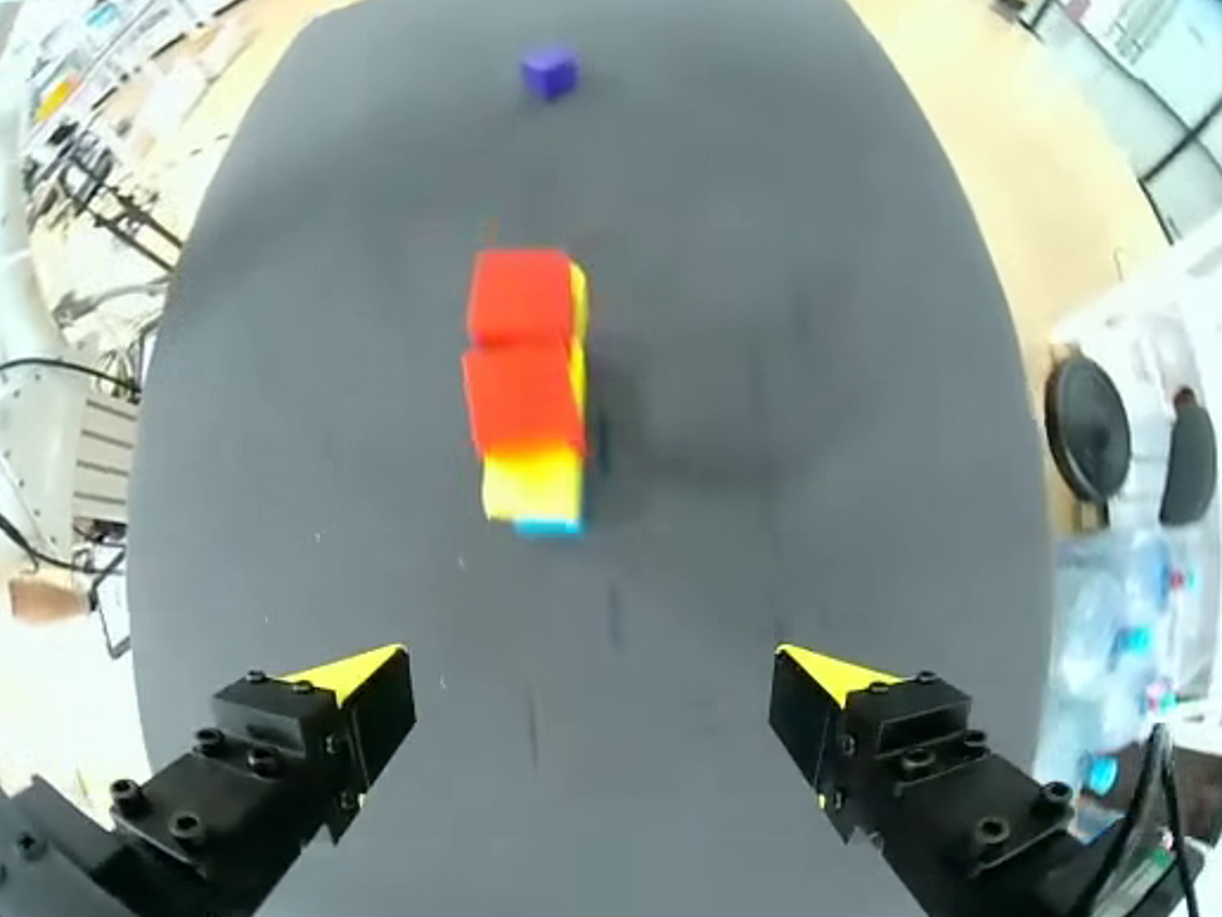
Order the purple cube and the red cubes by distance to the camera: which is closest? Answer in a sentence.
The red cubes are closer to the camera.
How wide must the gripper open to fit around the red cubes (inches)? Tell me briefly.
About 1.3 inches across.
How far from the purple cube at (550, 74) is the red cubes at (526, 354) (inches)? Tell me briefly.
About 11.4 inches, straight-line.
